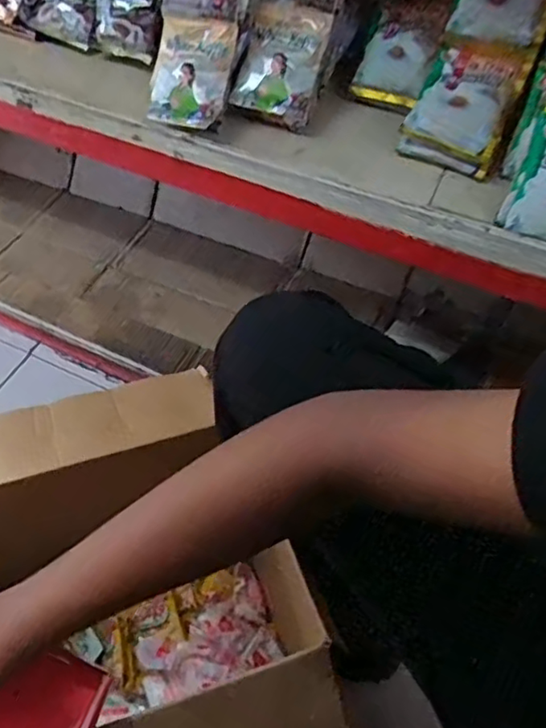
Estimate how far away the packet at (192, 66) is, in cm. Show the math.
Edge pixels: (210, 18), (186, 128)
Actual size ≈ 11.6 cm
Apparent size = √((210 − 186)² + (128 − 18)²) = 113 px
Focal length ≈ 610 px
Distance = focal length × actual size ÷ apparent size = 610 × 11.6 ÷ 113 = 62.6 cm
